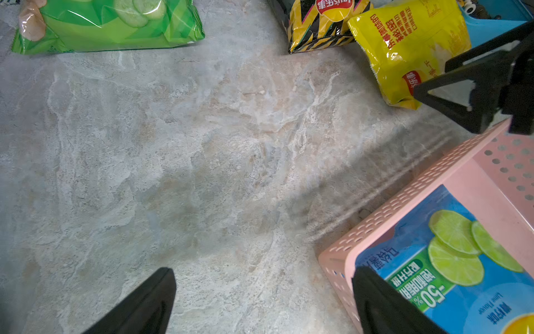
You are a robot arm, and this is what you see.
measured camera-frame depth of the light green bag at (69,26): 8.5 in
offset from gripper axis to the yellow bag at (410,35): 9.0 in to the right, 5.2 in up
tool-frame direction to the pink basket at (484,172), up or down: down
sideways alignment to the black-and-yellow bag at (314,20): 3.1 in to the right
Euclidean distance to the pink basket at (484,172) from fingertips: 15.9 in
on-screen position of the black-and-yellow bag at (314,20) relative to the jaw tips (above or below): above
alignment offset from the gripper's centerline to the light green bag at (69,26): 8.8 in to the left, 5.1 in up
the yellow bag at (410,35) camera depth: 11.4 in
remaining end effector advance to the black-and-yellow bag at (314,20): 11.5 in
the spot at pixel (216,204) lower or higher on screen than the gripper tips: higher
